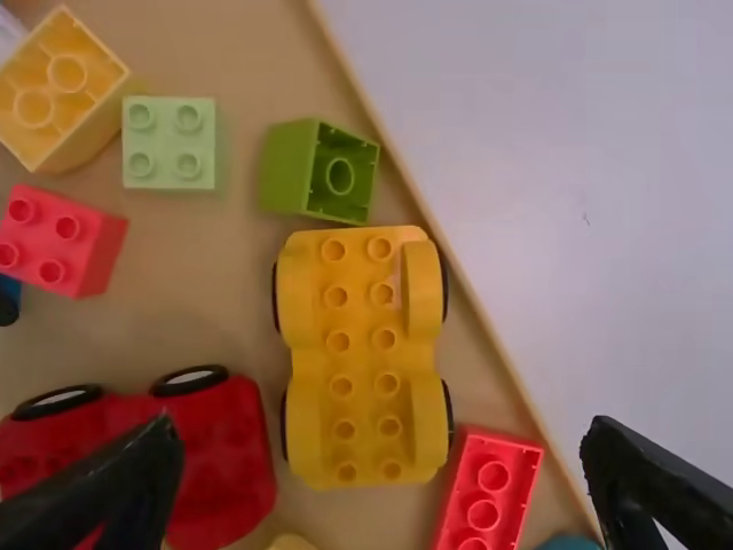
Operator: In this picture, how far from the camera is point (70,99)? In cm, please.
Robot: 15.1cm
Operator: Compute the depth of point (438,217) in camera coordinates. In cm, please.
Robot: 18.3cm
Operator: From where this photo was taken, how far away is point (394,320)? In cm, please.
Robot: 15.9cm
